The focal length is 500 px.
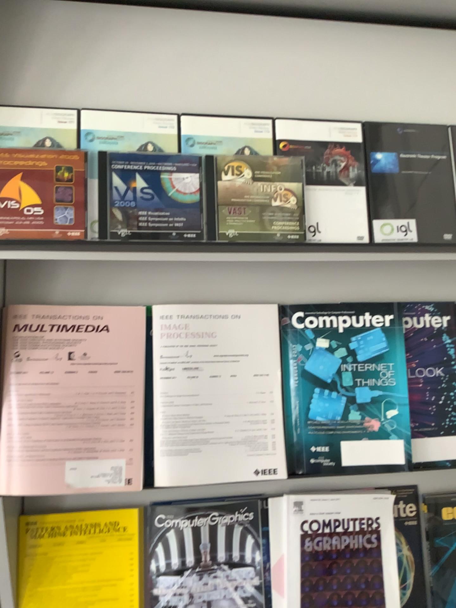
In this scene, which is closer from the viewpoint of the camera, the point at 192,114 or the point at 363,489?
the point at 192,114

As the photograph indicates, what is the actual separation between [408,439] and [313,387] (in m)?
0.18

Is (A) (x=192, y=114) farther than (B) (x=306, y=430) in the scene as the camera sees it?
No

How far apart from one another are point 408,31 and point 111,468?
0.82m

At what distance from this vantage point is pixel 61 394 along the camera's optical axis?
0.76m

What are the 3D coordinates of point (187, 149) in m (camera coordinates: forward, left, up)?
(0.70, 0.06, 0.21)

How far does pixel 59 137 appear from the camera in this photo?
0.68 meters

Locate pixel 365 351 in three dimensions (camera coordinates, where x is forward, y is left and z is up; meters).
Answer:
(0.83, -0.23, -0.09)

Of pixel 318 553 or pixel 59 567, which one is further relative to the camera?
pixel 318 553

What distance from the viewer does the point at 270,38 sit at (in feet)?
2.53

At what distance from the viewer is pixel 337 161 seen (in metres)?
0.74

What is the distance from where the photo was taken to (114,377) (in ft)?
2.55

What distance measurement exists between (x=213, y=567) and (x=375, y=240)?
2.08 ft

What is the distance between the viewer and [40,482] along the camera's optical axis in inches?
28.8

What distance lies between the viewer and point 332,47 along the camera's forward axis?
0.79 meters

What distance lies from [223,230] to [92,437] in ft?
1.20

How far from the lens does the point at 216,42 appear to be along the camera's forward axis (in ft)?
2.48

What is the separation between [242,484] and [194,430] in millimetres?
210

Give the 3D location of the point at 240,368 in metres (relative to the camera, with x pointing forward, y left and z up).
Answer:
(0.80, -0.02, -0.11)

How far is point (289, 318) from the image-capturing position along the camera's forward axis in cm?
84

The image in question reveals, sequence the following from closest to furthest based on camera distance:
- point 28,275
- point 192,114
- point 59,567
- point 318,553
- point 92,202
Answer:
point 92,202 < point 192,114 < point 28,275 < point 59,567 < point 318,553

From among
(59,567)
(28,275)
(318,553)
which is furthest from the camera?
(318,553)

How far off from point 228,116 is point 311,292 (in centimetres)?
32
